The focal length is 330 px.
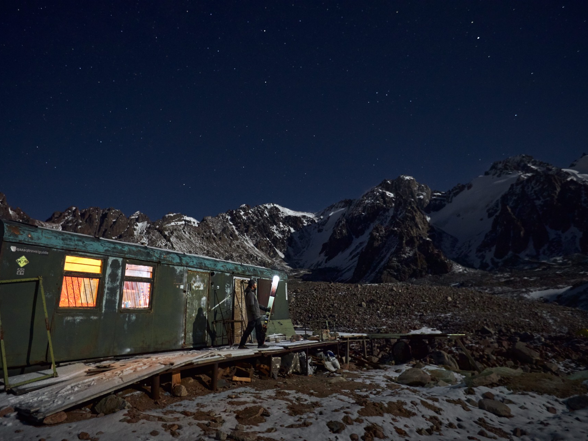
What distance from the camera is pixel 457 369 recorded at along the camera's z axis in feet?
45.3

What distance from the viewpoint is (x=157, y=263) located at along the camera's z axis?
33.1ft

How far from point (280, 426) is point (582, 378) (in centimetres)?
1186

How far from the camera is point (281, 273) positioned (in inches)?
662

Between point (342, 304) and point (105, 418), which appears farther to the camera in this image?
point (342, 304)

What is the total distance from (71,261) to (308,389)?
724 cm

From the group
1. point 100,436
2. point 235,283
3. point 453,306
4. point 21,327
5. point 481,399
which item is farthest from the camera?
point 453,306

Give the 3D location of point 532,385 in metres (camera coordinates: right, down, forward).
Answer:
(7.77, 5.40, 11.00)

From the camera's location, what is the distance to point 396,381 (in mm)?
11610

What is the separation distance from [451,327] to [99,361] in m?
21.1

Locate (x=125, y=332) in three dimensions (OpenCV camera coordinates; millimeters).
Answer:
(-4737, 3165, 8935)

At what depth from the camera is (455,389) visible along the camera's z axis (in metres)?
10.1

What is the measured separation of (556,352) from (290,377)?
13.2 metres

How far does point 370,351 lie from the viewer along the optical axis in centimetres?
1793

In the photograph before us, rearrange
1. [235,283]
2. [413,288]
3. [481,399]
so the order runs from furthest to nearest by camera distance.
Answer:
[413,288]
[235,283]
[481,399]

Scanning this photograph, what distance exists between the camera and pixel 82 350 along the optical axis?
313 inches

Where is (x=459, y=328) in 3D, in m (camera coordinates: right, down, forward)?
(10.60, 7.00, 21.49)

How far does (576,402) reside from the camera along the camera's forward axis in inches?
381

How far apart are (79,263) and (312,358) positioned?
31.2ft

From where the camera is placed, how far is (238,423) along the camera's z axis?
5968 millimetres

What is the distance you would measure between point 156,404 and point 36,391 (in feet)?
7.29

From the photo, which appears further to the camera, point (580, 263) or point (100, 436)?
point (580, 263)

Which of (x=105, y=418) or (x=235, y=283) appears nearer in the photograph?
(x=105, y=418)
